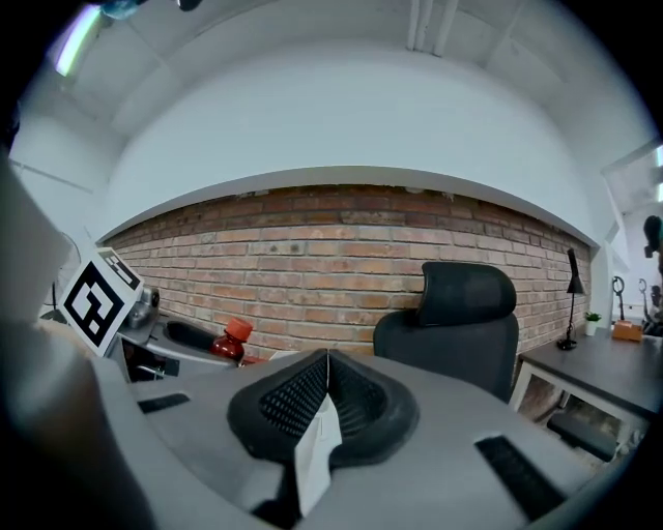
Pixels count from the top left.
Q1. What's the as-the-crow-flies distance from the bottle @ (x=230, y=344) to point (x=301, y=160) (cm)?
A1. Around 50.1 centimeters

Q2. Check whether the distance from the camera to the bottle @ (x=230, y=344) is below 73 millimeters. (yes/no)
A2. No

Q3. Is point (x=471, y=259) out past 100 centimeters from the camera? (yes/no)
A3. No

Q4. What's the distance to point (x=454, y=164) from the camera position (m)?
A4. Around 0.376 meters

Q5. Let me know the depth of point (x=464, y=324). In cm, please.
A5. Around 33.6 centimeters

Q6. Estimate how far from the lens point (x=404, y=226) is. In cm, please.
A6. Around 51.1 centimeters

